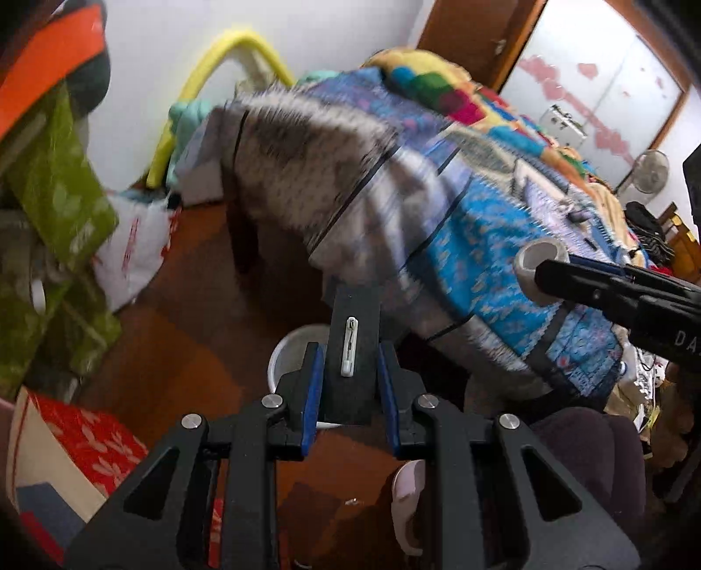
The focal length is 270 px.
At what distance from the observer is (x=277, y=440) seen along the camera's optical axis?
66 mm

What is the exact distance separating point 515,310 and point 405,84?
713 millimetres

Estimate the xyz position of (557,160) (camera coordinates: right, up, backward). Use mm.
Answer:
(593, 353, -544)

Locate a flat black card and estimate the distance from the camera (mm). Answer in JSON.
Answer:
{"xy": [352, 401], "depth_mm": 110}

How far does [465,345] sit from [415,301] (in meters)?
0.102

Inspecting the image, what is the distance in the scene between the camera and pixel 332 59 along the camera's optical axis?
125.9cm

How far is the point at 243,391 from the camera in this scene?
1.818 feet

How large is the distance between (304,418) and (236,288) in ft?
2.222

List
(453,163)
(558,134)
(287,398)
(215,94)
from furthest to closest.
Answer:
(558,134) > (215,94) > (453,163) > (287,398)

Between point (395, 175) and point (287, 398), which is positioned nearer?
point (287, 398)

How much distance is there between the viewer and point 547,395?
37.9 cm

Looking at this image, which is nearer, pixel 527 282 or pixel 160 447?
pixel 160 447

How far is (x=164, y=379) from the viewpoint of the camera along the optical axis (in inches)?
19.99

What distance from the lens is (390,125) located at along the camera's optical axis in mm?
308

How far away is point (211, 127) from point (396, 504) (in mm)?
766

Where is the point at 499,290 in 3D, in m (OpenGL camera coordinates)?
(0.210, -0.010, -0.340)

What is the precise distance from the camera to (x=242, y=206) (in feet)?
1.462

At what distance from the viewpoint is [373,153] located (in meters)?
0.292

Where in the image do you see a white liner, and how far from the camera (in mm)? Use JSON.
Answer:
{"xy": [285, 355], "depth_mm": 472}
